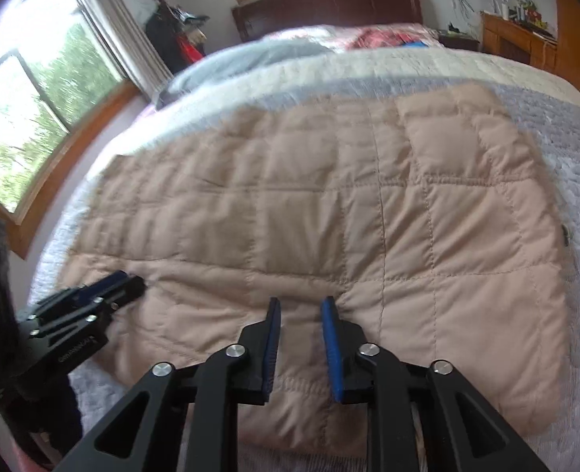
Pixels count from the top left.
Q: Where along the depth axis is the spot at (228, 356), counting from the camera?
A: Close to 0.07 m.
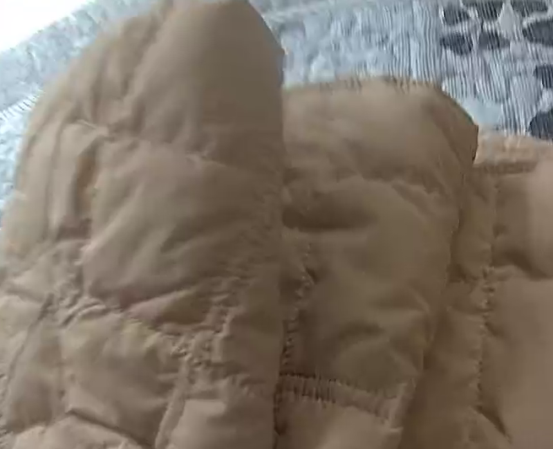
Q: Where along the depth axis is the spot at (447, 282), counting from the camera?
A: Close to 0.16 m.
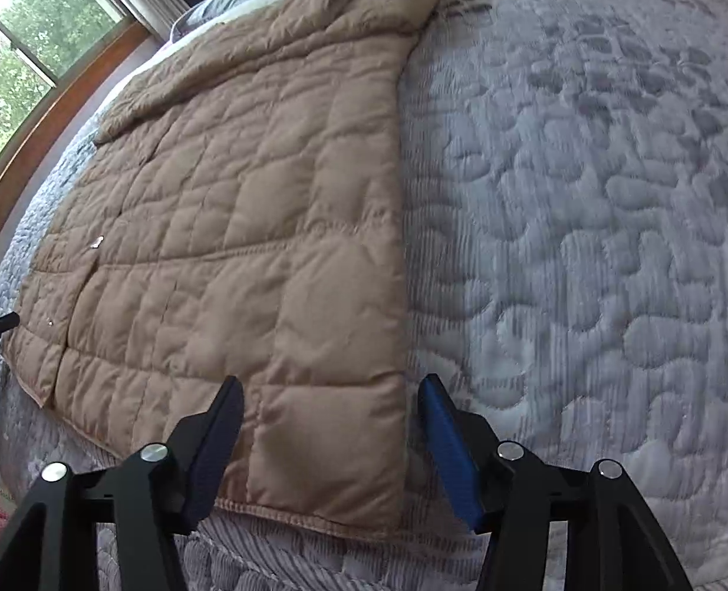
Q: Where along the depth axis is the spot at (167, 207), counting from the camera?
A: Close to 0.22 m.
